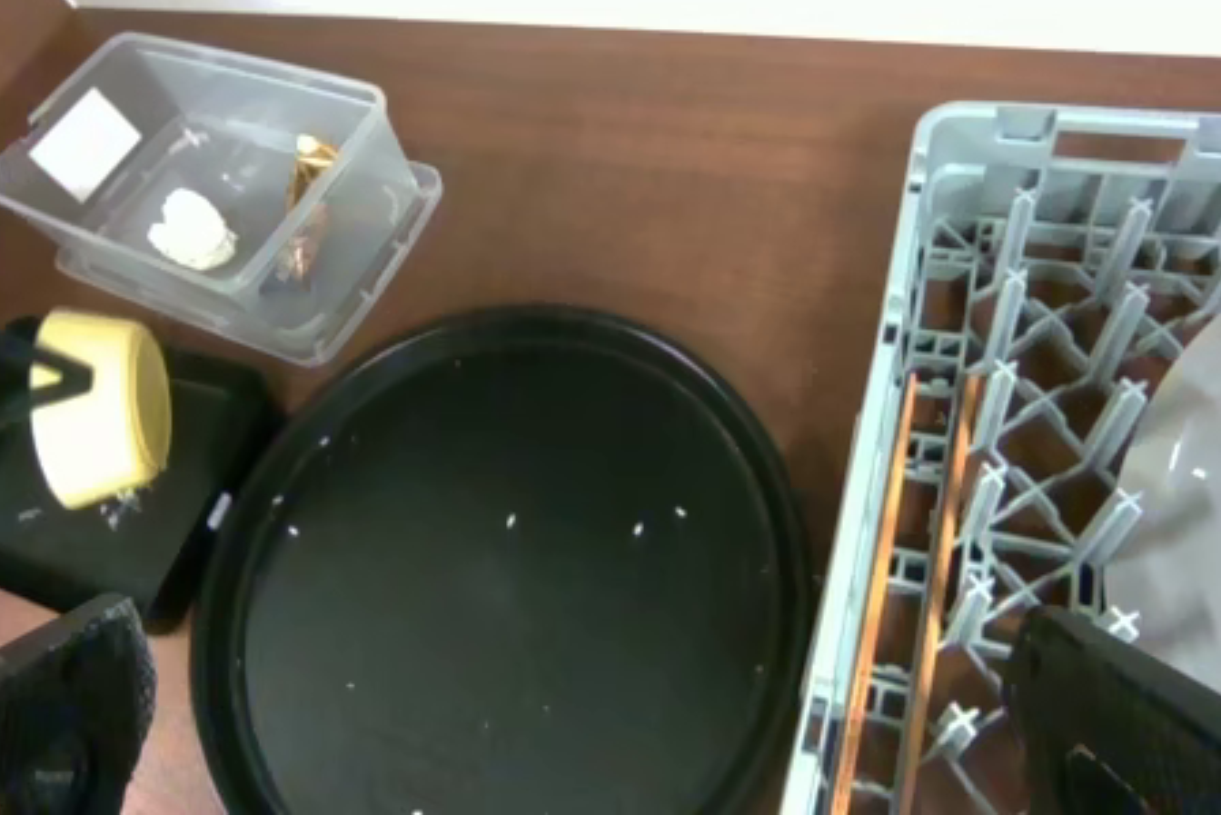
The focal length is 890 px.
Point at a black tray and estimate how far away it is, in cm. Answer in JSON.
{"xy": [502, 625], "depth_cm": 50.0}
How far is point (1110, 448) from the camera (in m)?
0.45
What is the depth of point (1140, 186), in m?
0.49
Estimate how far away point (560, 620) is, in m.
0.49
